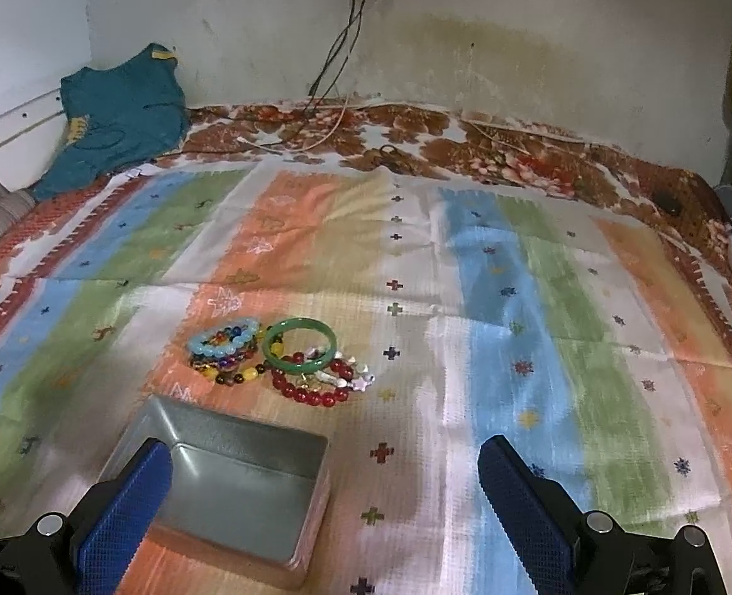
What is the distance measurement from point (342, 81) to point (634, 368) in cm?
96.5

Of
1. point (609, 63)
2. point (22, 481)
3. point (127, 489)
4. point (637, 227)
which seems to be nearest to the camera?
point (127, 489)

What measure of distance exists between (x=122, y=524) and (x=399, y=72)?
3.573 ft

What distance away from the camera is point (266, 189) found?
65.3cm

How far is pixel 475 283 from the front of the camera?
0.479 metres

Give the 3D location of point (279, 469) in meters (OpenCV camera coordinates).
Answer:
(-0.064, 0.128, 0.264)

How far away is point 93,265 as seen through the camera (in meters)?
0.467

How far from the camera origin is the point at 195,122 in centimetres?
92.6

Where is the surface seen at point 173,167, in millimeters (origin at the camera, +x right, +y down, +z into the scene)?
(-421, -303, 760)

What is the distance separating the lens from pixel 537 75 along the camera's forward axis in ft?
2.771

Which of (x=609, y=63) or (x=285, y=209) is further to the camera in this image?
(x=609, y=63)

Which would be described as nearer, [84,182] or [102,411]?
[102,411]

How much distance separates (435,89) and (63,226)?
3.098 ft

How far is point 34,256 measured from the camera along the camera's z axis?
19.41 inches

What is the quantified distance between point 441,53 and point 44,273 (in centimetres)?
101.3

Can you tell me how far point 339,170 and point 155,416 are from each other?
60.6cm

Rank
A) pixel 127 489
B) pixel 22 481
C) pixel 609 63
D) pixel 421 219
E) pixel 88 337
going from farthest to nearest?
1. pixel 609 63
2. pixel 421 219
3. pixel 88 337
4. pixel 22 481
5. pixel 127 489

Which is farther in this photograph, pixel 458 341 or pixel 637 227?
pixel 637 227

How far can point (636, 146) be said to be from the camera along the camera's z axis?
0.880m

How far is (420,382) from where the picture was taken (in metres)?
0.347

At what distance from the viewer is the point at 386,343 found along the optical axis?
38.9 cm

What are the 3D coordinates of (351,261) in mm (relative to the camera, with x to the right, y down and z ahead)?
(-19, -45, 494)

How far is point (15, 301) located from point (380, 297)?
20.97 inches
